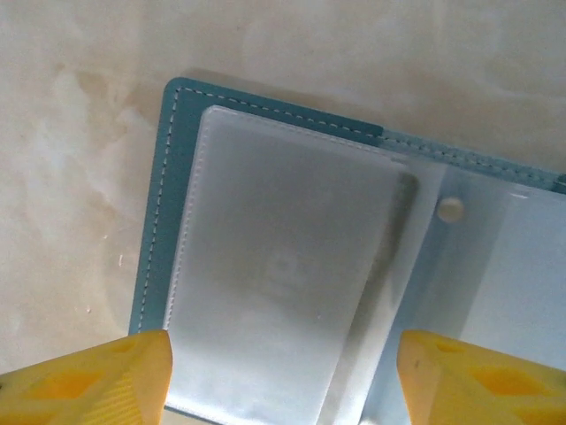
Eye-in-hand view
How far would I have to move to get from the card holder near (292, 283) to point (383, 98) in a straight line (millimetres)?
55 millimetres
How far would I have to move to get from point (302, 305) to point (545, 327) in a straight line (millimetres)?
67 millimetres
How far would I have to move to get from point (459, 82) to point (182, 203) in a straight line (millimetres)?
80 millimetres
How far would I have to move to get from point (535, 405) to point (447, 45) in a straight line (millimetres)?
79 millimetres
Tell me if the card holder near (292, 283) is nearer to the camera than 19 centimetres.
yes
